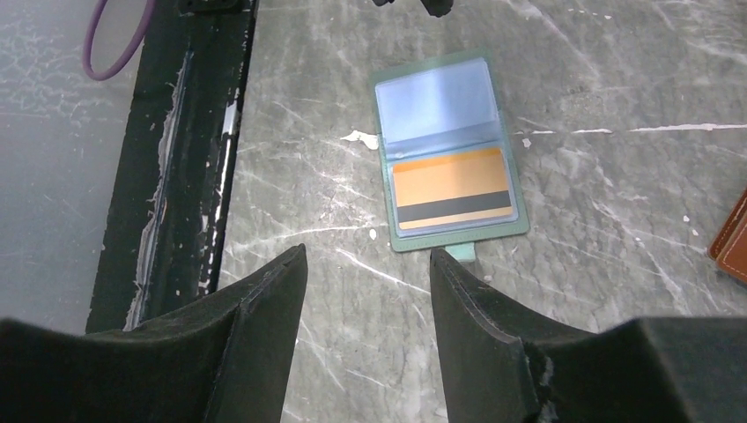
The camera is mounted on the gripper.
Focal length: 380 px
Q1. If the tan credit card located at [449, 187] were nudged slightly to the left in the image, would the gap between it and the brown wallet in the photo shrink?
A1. no

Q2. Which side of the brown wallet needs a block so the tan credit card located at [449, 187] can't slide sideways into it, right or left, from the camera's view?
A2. left

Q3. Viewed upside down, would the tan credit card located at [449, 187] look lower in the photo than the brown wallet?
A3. yes

